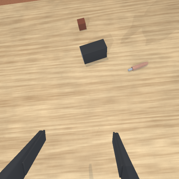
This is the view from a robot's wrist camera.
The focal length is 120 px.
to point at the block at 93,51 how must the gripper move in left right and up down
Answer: Right: 1.1 cm / up: 6.9 cm
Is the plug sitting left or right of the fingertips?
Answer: Right
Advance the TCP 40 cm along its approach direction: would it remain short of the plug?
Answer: No
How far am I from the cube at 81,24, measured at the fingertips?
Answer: 34.1 cm
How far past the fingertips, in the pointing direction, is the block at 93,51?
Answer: 22.6 cm
